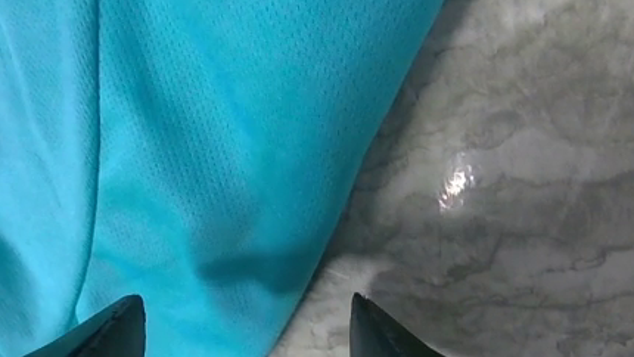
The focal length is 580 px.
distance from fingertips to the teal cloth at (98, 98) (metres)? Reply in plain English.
The teal cloth is 0.067 meters away.
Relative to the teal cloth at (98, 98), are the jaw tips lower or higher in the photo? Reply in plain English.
In the photo, the jaw tips appear lower than the teal cloth at (98, 98).
